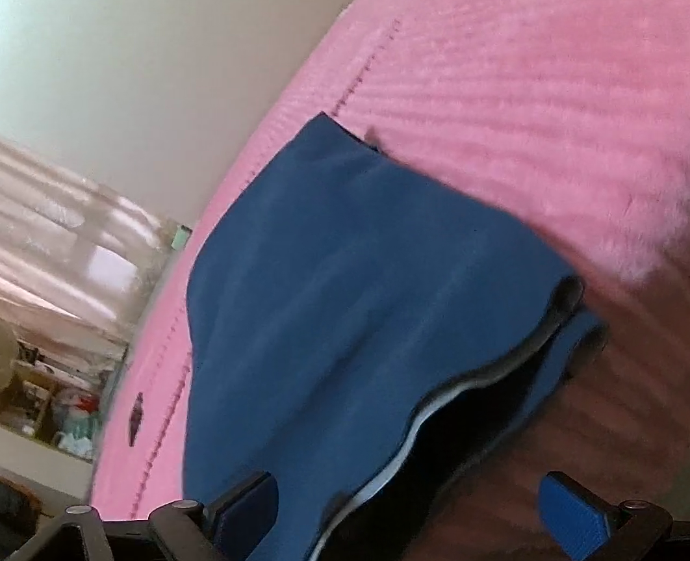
Of the surface at 496,240 and the surface at 88,73, which sits deeper in the scene?
The surface at 88,73.
please estimate depth for the surface at 153,273
Write numbers in words.
Two hundred seventeen centimetres.
Is it more than 20 centimetres from the camera to the surface at 674,91? Yes or no?
No.
